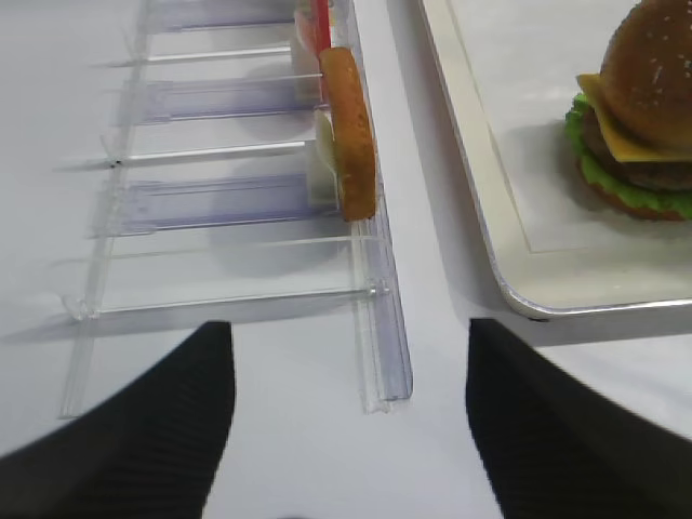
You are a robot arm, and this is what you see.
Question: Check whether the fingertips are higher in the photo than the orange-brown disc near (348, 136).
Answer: no

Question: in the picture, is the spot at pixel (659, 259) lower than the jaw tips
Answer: no

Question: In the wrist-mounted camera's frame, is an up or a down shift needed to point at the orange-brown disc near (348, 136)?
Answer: up

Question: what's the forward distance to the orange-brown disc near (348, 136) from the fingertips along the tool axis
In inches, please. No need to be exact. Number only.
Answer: 7

